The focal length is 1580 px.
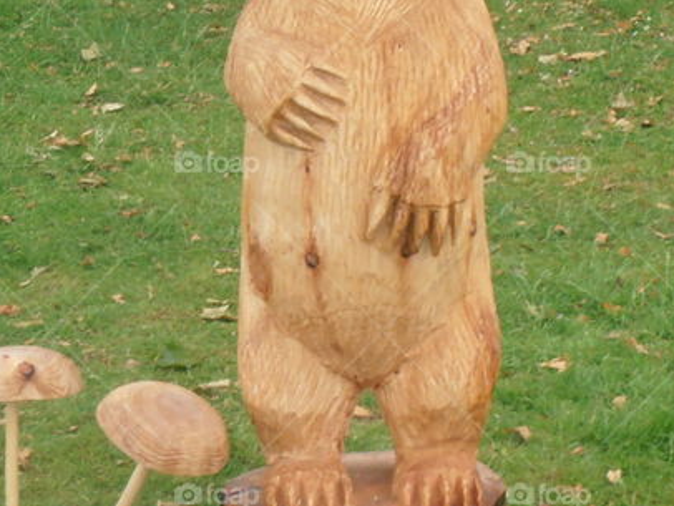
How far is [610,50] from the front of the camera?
8.31m

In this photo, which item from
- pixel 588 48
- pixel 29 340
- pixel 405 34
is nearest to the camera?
pixel 405 34

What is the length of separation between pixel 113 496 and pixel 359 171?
1.37m

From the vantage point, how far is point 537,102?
778 cm

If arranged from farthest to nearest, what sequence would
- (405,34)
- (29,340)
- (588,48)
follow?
(588,48)
(29,340)
(405,34)

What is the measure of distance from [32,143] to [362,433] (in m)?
3.22

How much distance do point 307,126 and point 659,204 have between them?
10.8ft

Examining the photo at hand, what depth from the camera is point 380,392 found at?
393cm

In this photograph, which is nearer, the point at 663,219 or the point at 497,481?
the point at 497,481

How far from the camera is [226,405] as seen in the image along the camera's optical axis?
5111 mm

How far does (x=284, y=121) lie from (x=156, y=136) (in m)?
3.99

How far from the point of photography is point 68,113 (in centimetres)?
793

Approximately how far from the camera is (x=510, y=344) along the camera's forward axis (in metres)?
5.45

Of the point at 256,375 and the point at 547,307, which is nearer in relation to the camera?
the point at 256,375

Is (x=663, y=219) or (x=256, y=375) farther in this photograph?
(x=663, y=219)

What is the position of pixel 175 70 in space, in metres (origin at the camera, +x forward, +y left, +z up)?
(8.37, 0.86, 0.97)

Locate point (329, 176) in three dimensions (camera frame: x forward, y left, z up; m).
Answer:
(3.66, 0.02, 0.18)

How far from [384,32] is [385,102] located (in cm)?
16

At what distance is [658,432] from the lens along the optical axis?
188 inches

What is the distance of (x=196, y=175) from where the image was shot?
23.2 feet

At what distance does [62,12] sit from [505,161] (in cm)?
330

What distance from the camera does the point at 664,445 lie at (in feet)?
15.6

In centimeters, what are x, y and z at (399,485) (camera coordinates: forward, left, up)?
(397, -15, -58)
